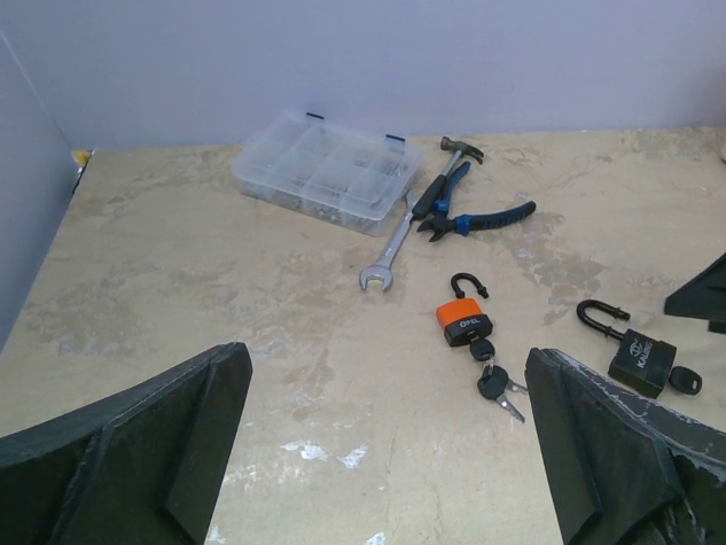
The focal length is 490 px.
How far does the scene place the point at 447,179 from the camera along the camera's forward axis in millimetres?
618

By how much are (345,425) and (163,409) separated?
351 mm

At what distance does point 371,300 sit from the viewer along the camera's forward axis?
520 mm

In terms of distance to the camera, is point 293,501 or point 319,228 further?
point 319,228

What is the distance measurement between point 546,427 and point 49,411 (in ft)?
1.533

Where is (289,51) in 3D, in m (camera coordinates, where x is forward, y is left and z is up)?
(0.619, 0.089, 0.272)

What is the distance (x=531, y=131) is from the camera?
71.2 centimetres

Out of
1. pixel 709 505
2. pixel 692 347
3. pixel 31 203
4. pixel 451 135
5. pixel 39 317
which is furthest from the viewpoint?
pixel 451 135

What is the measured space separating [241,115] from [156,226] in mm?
192

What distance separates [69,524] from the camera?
7.4 cm

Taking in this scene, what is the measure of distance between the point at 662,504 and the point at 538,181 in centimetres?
62.0

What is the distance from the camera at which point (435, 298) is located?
1.703 feet

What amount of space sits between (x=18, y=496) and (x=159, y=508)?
0.129ft

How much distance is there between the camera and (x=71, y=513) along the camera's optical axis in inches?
2.94

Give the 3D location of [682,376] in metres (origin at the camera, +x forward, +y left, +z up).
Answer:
(0.426, -0.297, -0.097)

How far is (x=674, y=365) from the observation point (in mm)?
455

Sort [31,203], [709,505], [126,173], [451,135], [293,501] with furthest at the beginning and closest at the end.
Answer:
[451,135], [126,173], [31,203], [293,501], [709,505]

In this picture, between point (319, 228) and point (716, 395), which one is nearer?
point (716, 395)

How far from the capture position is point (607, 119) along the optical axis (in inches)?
27.71

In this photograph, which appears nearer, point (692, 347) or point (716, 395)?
point (716, 395)

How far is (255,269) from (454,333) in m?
0.231

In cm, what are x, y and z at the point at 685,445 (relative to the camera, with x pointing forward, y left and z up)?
(7.1, -5.0, -2.7)

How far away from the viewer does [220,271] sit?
553 millimetres
